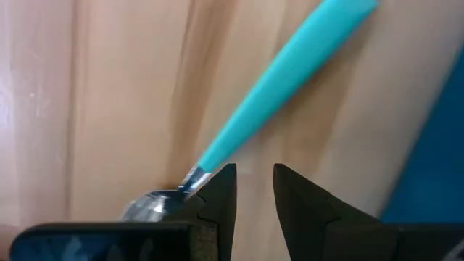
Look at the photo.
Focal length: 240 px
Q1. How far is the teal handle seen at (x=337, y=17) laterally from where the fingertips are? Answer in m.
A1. 0.03 right

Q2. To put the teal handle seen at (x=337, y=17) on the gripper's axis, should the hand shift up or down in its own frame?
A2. up

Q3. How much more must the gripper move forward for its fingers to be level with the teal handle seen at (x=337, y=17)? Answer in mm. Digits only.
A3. 13

